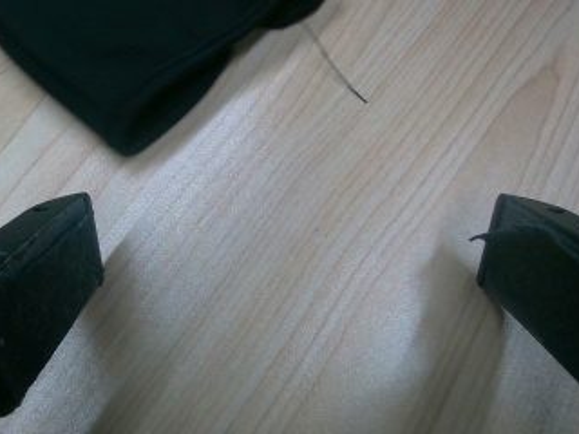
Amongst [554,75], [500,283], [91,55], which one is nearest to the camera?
[500,283]

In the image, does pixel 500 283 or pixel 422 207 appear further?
pixel 422 207

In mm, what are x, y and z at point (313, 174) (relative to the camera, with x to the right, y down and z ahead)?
(6, -12, 108)

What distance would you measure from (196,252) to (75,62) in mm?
64

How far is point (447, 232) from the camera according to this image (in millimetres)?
104

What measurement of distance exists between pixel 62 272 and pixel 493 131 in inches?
4.60

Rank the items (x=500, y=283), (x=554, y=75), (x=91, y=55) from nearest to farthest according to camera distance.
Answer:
(x=500, y=283), (x=91, y=55), (x=554, y=75)

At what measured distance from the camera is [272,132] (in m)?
0.112

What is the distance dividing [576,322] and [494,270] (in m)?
0.019

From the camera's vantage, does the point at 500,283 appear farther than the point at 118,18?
No

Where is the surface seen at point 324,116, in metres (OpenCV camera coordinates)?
(0.010, -0.029, 0.115)

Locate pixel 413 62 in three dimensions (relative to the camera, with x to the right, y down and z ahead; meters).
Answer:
(0.039, -0.049, 0.126)

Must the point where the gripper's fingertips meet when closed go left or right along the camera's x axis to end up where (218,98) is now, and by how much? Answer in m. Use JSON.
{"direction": "left", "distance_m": 0.023}

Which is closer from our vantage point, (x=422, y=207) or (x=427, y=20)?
(x=422, y=207)

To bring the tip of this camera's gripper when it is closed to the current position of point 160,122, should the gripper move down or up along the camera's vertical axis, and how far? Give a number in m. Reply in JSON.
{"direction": "up", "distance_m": 0.029}

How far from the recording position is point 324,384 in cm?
8.8

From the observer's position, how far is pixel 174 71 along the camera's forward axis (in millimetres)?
109

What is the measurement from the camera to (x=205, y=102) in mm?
114

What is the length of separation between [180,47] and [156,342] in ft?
0.262

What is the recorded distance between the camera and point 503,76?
0.126 metres

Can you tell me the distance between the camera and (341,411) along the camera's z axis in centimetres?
8.5

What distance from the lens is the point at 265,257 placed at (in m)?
0.098

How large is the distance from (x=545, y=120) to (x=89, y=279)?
0.131 metres

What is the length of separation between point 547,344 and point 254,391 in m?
0.058

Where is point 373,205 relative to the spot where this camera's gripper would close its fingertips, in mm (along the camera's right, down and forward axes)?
(20, -5, -7)

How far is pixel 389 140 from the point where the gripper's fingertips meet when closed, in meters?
0.036

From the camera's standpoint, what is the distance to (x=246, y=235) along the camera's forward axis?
0.327 ft
